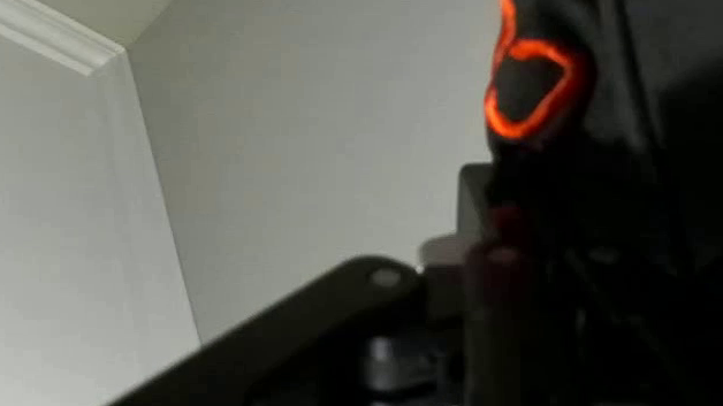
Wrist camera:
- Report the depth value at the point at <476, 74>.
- The depth is 998 mm.
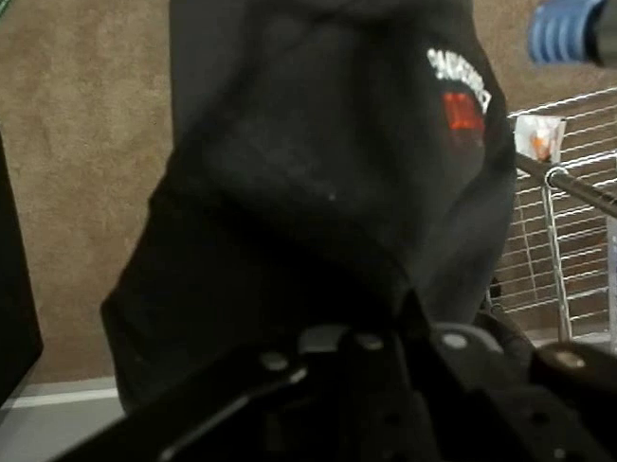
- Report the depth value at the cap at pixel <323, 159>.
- The depth is 151 mm.
